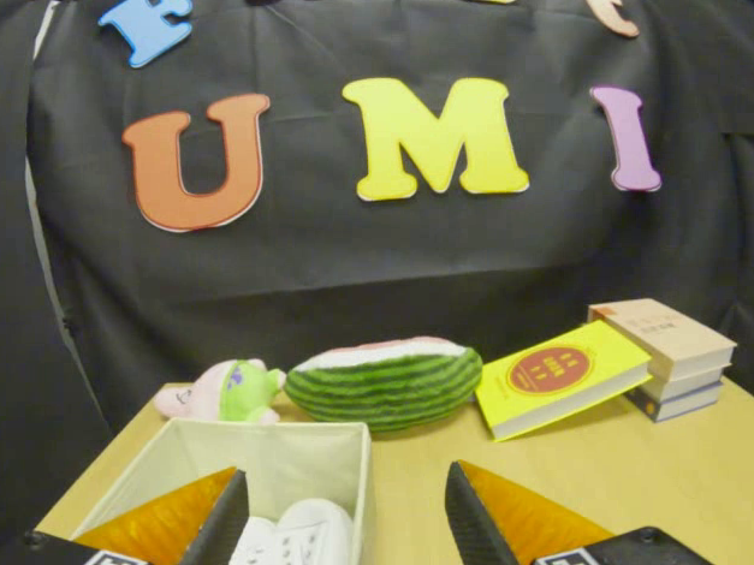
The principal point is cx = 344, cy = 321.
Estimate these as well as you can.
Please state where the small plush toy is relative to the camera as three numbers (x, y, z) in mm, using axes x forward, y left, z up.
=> 544, 174, -118
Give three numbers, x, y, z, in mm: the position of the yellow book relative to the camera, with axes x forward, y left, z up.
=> 524, -331, -102
